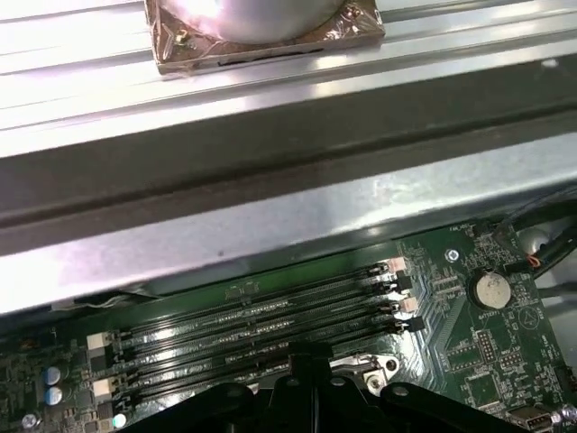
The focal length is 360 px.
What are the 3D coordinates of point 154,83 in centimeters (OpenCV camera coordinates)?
(-9.1, -9.3, 24.0)

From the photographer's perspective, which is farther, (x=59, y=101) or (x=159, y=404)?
(x=59, y=101)

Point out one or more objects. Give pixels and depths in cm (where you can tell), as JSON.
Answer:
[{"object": "case wall", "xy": [270, 207]}, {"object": "coin battery", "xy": [492, 288], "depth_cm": 19.7}]

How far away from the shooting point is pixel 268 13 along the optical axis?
0.229 metres

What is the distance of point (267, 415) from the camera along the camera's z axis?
9.2 cm

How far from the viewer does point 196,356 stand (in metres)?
0.182

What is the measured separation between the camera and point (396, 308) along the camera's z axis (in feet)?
0.606

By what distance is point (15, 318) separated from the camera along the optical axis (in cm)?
13.4

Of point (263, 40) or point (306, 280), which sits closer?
point (306, 280)

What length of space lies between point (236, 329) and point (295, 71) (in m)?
0.177

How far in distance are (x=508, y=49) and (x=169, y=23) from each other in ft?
0.823

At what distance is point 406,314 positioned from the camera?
0.182 metres

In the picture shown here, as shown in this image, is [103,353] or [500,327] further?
[500,327]

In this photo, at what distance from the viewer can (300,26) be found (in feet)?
0.794

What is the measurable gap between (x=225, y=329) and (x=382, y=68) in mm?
207

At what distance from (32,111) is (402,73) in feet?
0.820

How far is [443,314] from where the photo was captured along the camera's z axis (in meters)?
0.198

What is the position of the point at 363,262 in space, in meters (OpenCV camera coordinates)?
(0.042, 0.023, 0.198)
